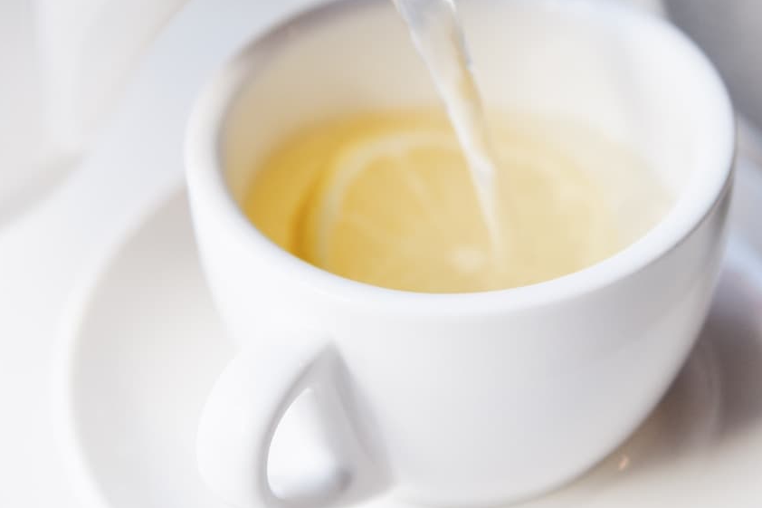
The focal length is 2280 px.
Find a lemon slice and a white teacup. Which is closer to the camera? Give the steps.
Lemon slice: pixel (441, 212), depth ≈ 43.2 cm
White teacup: pixel (458, 348), depth ≈ 36.4 cm
Comparison: 36.4 < 43.2
Closer to the camera: white teacup
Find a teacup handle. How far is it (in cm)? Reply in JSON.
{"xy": [261, 422], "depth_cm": 36.0}
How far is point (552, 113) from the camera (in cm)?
45.1
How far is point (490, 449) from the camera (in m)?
0.380
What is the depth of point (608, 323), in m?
0.371
